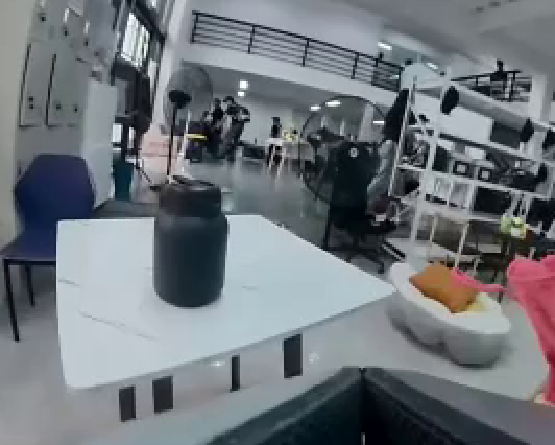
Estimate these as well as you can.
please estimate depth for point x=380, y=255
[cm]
315.9 cm
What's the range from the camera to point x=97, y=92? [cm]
233.9 cm
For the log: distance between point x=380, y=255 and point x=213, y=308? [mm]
2827 mm
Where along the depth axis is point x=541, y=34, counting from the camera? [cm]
237.0 cm
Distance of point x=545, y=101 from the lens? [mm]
3063 mm
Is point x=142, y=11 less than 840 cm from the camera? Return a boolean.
True
